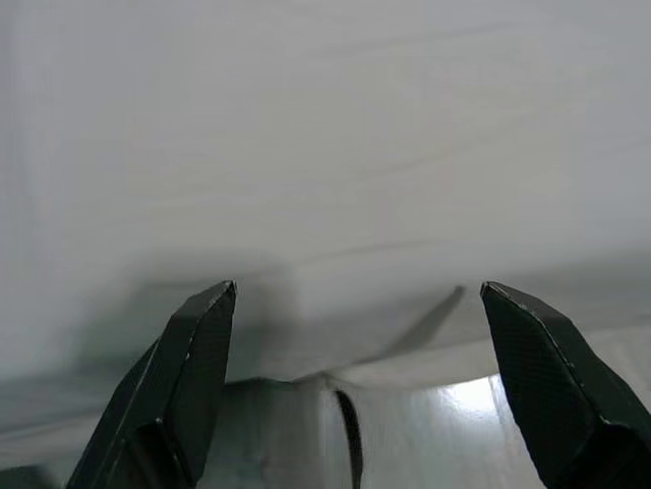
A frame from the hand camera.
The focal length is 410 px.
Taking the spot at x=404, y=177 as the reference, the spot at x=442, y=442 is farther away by 429mm.
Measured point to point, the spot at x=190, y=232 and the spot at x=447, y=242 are 70mm apart.
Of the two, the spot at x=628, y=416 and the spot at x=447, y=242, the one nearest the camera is the spot at x=628, y=416.
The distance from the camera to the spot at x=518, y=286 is 117mm.
